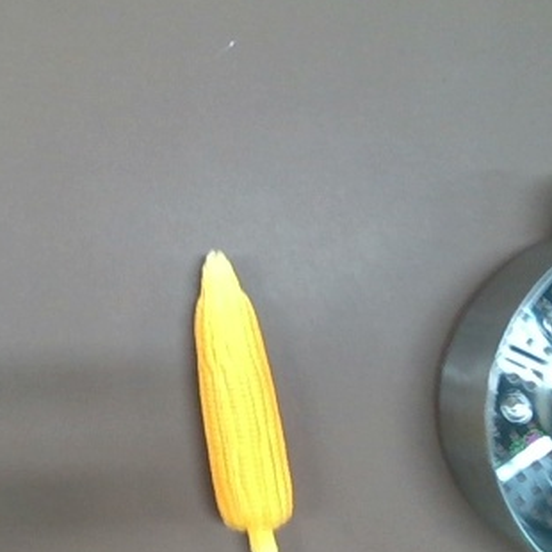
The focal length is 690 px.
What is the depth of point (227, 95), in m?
0.44
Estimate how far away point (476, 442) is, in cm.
39.5
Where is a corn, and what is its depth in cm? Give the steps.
Position in the image: (237, 387)
Opposite edges: (203, 417), (277, 404)
Size in pixels = sqrt((277 - 203)^2 + (417 - 404)^2) = 75 px
Physical size: about 4.7 cm
Distance from the camera = focal length * physical size / size in pixels = 690 * 4.7 / 75 = 43.2 cm
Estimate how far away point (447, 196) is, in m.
0.45
